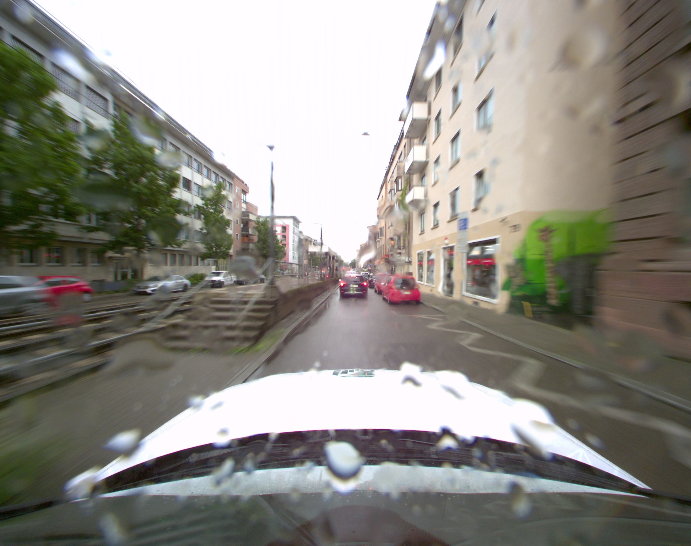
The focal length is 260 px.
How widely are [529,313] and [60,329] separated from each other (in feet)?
45.7

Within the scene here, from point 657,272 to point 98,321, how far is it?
1402 cm

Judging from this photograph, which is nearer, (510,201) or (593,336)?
(593,336)

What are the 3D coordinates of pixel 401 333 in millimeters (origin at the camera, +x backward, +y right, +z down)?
(-6664, 1320, 1569)

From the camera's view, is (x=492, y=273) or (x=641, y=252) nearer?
(x=641, y=252)

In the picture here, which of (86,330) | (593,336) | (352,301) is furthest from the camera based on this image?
(352,301)

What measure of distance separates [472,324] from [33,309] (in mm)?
15063

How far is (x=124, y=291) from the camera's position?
1863 centimetres

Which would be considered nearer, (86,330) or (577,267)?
(86,330)

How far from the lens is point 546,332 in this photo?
6458 mm

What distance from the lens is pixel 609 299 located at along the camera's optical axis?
548 cm

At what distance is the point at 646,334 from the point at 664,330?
0.31 meters

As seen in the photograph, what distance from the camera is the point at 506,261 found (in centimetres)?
938

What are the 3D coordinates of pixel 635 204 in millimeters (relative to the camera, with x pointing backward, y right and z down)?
(-5050, 5568, -1301)

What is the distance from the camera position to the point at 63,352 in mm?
5267

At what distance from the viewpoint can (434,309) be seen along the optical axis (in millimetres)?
11187

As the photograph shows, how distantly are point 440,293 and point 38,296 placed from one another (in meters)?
18.4

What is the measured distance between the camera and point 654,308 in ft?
15.3

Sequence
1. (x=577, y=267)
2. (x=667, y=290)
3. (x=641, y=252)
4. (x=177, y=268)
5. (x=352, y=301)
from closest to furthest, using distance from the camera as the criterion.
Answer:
(x=667, y=290), (x=641, y=252), (x=577, y=267), (x=352, y=301), (x=177, y=268)

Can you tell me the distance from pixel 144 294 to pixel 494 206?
22.0m

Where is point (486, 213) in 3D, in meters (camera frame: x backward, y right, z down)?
(-10.78, 5.70, -2.37)

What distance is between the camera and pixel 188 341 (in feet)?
17.3

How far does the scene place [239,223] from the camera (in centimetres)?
4748
